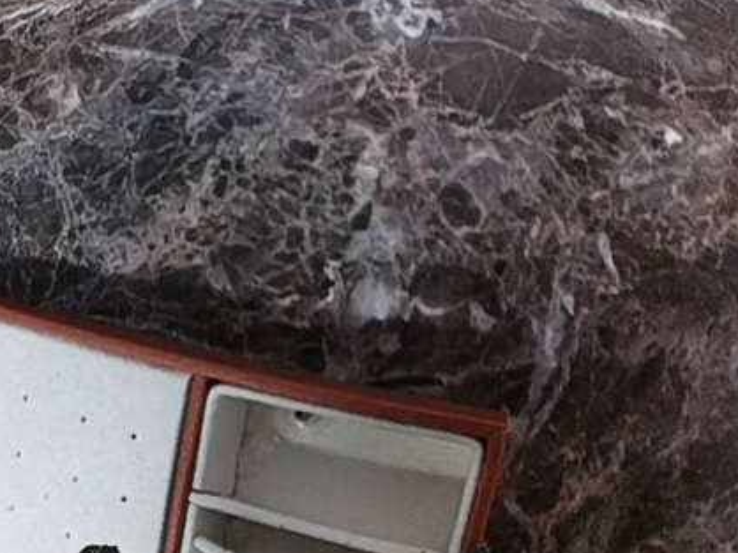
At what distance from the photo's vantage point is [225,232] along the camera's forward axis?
0.470 ft

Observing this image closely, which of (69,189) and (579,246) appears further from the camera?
(69,189)

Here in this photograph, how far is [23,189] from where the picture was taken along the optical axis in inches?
6.30

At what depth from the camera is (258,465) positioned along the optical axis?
12.0 cm

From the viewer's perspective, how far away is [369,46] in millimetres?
141

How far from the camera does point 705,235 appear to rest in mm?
119

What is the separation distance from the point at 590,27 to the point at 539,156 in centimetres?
3.6

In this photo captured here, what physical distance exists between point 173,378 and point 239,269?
34 millimetres

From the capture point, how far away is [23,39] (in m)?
0.17

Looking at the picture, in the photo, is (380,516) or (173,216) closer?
(380,516)

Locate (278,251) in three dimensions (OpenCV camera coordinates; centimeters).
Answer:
(-2.1, -0.6, 14.0)

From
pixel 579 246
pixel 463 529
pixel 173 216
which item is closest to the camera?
pixel 463 529

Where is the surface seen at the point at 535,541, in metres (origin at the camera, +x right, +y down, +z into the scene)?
(0.037, 0.056, 0.119)

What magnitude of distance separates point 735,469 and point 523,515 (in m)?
0.05

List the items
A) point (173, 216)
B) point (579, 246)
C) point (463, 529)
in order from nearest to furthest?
1. point (463, 529)
2. point (579, 246)
3. point (173, 216)

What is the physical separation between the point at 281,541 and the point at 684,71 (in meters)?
0.14

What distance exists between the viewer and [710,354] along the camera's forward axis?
0.12m

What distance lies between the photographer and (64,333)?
125 millimetres

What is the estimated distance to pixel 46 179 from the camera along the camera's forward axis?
0.520 ft

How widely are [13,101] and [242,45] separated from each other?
0.274 ft

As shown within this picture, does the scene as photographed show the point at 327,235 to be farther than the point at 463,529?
Yes

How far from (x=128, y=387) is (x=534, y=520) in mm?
91

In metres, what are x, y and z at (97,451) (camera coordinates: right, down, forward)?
(-0.058, 0.038, 0.119)
